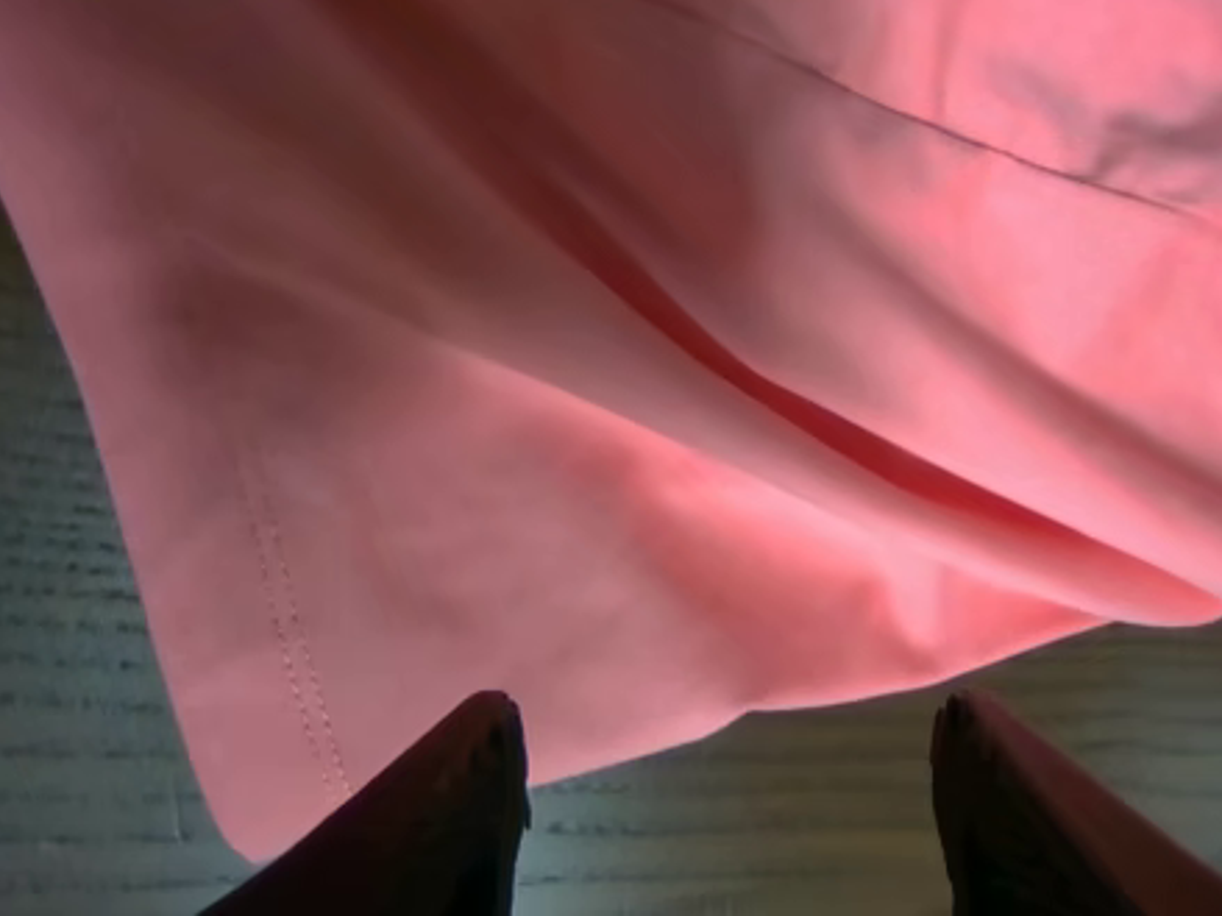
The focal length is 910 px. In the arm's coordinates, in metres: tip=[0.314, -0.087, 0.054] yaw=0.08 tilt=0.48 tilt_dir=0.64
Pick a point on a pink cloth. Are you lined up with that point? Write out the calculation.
Pink cloth: at (758, 307)
Where the gripper would land: (568, 537)
Offset right in the image ~ 0.034 m
Offset up in the image ~ 0.038 m
Image right, in the arm's axes = (cos(yaw), sin(yaw)) = (cos(0.08), sin(0.08)) = (0.997, 0.080)
Image up, in the arm's axes = (-sin(yaw), cos(yaw)) = (-0.080, 0.997)
Move = offset right * image right + offset up * image up = 0.034 * (0.997, 0.080) + 0.038 * (-0.080, 0.997) = (0.031, 0.041) m
Goal = tip + move = (0.314, -0.087) + (0.031, 0.041) = (0.345, -0.046) m
Length of the move = sqrt(0.031**2 + 0.041**2) = 0.051 m
Lined up (within 0.02 m)? 0.051 >= 0.02, so no
